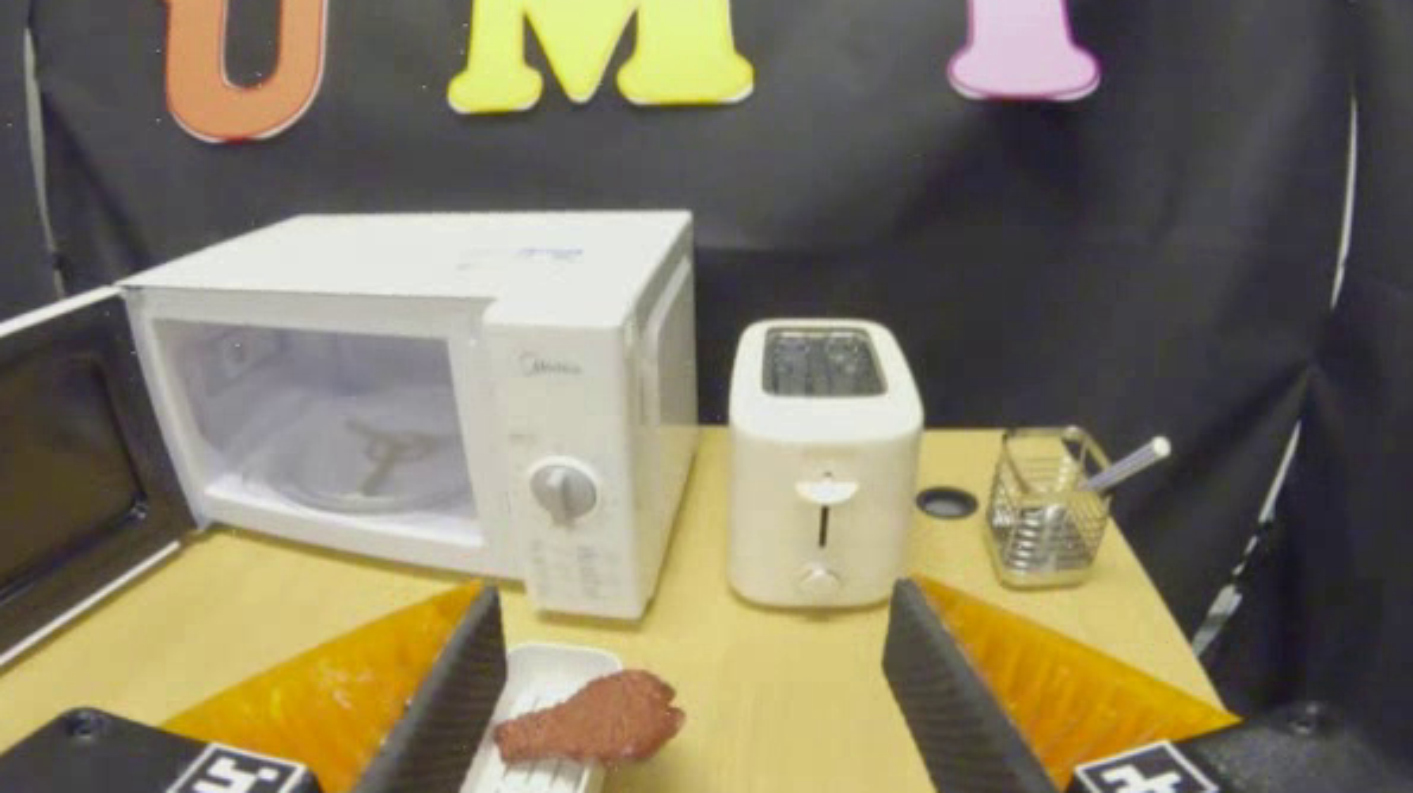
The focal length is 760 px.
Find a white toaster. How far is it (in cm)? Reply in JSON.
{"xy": [822, 416], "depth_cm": 47.9}
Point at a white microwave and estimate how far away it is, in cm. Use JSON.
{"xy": [485, 464], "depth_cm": 48.8}
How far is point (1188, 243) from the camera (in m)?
0.74
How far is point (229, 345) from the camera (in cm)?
63.2
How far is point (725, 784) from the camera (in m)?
0.34
